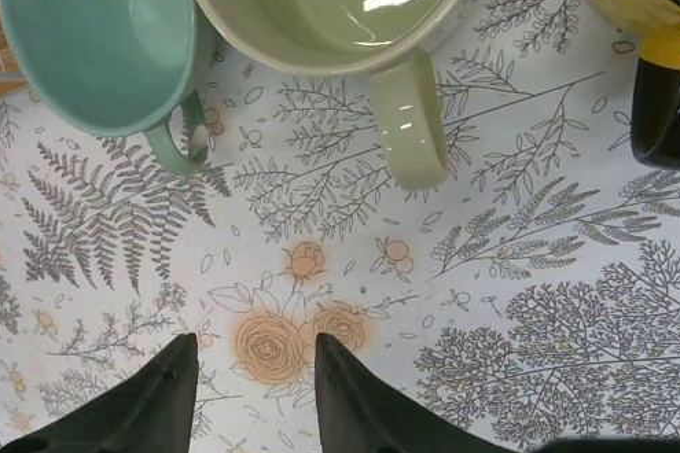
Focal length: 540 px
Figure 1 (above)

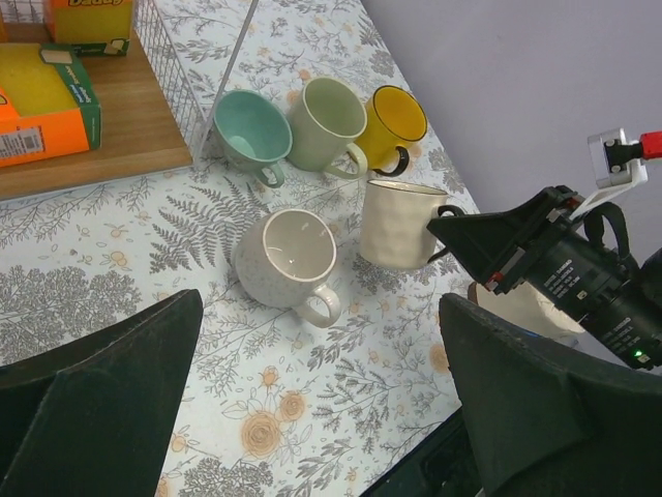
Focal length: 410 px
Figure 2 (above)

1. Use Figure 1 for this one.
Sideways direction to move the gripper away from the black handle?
left
